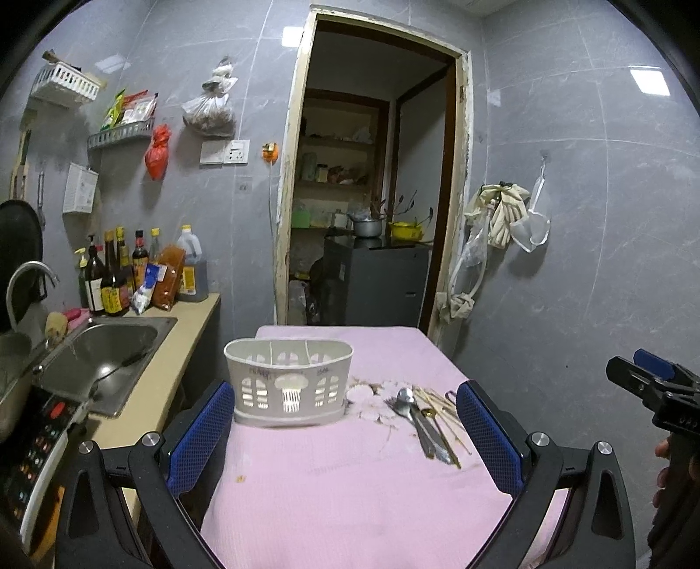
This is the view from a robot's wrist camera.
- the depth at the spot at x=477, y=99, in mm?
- 833 mm
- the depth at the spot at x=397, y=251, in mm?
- 1425 mm
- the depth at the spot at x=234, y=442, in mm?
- 338 mm
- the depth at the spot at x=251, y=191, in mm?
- 809 mm
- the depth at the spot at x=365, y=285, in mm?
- 1429 mm
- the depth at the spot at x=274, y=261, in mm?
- 921 mm
